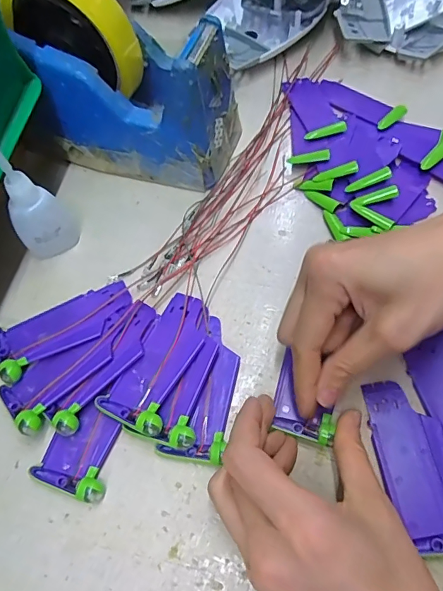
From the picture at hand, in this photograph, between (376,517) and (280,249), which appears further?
(280,249)

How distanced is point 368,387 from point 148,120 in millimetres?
225

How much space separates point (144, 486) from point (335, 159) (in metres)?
0.256

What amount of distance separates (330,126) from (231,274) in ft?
0.460

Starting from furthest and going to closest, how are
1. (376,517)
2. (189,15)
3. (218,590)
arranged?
(189,15) → (218,590) → (376,517)

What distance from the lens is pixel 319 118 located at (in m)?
0.355

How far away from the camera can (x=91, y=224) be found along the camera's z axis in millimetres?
334

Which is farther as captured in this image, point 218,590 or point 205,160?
point 205,160

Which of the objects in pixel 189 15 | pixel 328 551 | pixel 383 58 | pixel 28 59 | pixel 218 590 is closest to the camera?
pixel 328 551

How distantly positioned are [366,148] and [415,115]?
0.201 feet

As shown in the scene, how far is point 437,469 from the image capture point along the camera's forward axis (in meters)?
0.233

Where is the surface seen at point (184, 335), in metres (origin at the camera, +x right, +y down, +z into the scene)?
(-0.023, 0.025, 0.273)

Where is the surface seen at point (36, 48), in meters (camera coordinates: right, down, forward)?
(-0.119, -0.159, 0.291)

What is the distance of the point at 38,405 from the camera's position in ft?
0.830

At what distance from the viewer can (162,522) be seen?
0.233 m

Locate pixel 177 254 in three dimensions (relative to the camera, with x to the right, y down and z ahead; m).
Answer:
(-0.031, -0.028, 0.308)

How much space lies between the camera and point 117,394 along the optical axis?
0.259m

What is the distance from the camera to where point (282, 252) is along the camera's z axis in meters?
0.310

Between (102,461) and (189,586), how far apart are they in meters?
0.080

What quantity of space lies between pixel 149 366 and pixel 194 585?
118 millimetres

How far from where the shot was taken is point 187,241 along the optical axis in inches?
12.34

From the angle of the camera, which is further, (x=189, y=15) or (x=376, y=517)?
(x=189, y=15)

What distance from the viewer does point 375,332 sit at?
0.210 m
